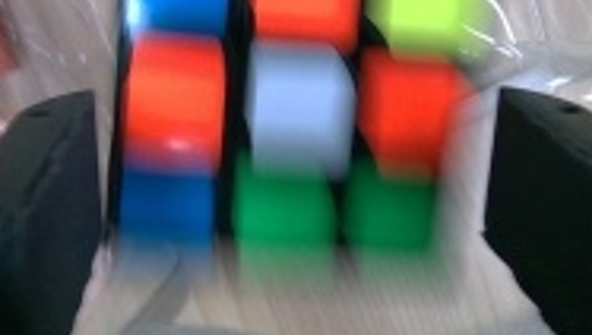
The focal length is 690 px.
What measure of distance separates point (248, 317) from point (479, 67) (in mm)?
132

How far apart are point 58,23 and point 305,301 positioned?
0.14m

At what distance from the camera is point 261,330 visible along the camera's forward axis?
0.27 meters

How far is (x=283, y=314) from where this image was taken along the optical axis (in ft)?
0.90

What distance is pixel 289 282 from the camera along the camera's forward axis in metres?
0.27

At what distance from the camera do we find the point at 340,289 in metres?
0.28

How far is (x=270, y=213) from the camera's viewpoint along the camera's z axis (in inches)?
5.47

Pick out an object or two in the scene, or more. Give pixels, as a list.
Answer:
- cube (289, 90)

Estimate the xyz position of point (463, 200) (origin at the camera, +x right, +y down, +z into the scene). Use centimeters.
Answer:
(6.6, 1.3, 28.5)

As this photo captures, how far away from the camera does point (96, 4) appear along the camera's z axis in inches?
9.26

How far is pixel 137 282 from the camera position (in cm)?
25.6

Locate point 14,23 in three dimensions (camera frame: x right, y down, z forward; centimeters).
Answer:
(-9.9, -5.0, 22.9)

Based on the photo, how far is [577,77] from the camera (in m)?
0.29

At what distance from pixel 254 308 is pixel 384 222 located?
0.497 ft
